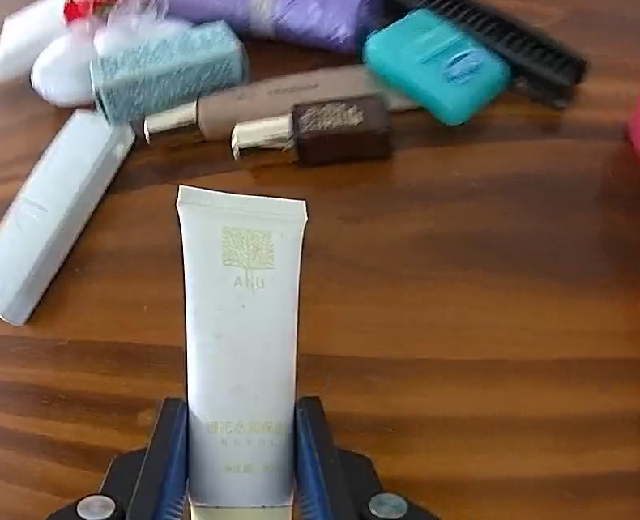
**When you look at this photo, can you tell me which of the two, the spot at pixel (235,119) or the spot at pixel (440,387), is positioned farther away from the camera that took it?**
The spot at pixel (235,119) is farther.

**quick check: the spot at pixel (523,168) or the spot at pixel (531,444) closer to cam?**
The spot at pixel (531,444) is closer to the camera.

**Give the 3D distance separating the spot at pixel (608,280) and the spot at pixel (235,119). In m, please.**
About 0.154m apart.

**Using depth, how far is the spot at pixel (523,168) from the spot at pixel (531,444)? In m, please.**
Close to 0.099m.

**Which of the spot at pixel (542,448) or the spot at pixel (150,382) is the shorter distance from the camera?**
It looks like the spot at pixel (542,448) is nearer.

